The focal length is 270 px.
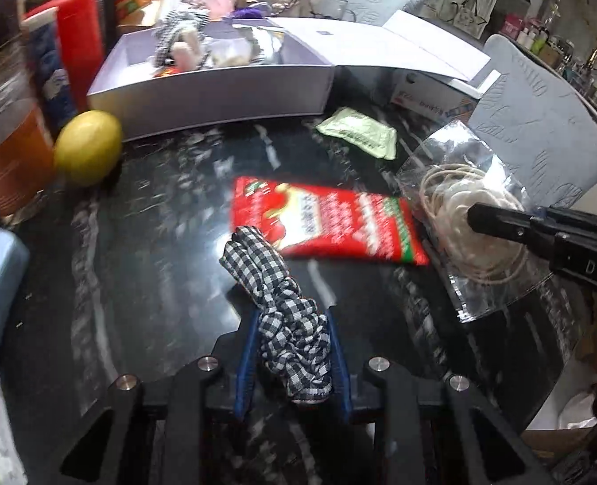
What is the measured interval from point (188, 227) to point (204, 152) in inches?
3.00

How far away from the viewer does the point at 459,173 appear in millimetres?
156

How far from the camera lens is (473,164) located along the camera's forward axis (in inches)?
5.98

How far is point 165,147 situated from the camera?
203 mm

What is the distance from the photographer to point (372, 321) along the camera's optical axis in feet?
0.51

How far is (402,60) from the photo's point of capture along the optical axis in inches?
9.97

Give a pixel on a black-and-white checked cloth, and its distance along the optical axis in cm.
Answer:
(287, 323), 10.6 cm

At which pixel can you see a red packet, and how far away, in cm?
(327, 223), 17.5 cm

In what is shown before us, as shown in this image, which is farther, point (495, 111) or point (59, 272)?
point (495, 111)

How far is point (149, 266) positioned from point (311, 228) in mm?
104

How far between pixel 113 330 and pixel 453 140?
0.25 meters

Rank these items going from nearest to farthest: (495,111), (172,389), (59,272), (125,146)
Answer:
(172,389)
(59,272)
(125,146)
(495,111)

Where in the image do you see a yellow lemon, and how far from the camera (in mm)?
(88, 148), 137 mm

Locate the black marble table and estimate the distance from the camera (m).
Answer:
(150, 252), 0.152 m

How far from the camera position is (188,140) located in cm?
21.2

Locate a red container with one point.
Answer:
(79, 44)

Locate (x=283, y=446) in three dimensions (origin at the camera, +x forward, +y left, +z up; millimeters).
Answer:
(109, 7, -103)

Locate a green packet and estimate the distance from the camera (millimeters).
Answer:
(358, 130), 246 millimeters

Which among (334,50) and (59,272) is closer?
(59,272)

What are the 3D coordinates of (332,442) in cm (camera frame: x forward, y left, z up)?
(11.4, -1.9, -10.5)

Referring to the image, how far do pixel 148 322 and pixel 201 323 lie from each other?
0.102 feet

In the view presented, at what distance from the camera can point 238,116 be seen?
233 mm

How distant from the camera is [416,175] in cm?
18.0
